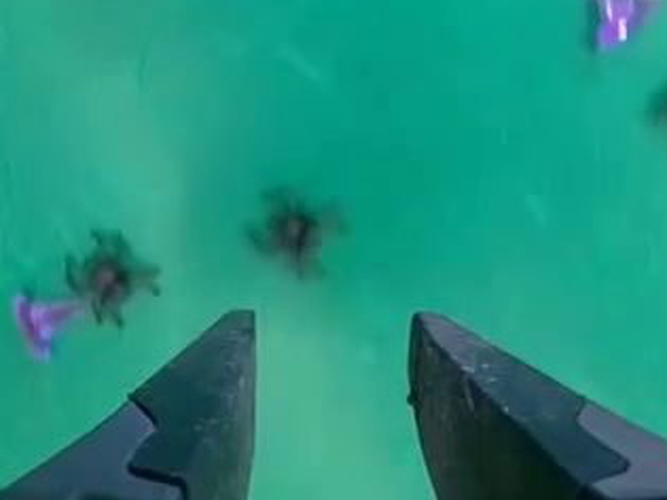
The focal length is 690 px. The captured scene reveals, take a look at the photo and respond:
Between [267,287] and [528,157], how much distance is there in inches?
3.95

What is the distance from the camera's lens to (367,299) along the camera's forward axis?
0.804 feet

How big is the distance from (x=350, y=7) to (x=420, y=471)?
0.165 m

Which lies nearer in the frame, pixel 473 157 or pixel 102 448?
pixel 102 448

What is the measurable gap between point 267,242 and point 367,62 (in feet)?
0.232

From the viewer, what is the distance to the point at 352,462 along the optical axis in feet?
0.827

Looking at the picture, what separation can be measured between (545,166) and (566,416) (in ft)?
0.590

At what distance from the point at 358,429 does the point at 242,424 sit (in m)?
0.163

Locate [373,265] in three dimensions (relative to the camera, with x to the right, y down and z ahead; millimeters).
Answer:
(14, 5, 244)

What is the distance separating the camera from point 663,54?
0.237 metres

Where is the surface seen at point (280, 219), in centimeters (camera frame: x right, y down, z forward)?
(-1.9, -1.1, 24.1)

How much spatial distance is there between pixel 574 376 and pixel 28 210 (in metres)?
0.203

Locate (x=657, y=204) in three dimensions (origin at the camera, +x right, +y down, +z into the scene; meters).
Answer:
(0.110, -0.016, 0.243)

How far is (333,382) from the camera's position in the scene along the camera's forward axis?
0.248 metres

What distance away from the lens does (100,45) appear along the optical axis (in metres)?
0.233

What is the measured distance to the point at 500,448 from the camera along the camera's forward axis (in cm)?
7.9

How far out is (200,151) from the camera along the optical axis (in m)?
0.238

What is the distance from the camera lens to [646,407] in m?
0.252

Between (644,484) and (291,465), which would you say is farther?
(291,465)

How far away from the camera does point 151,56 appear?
23.4 cm

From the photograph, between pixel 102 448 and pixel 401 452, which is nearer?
pixel 102 448
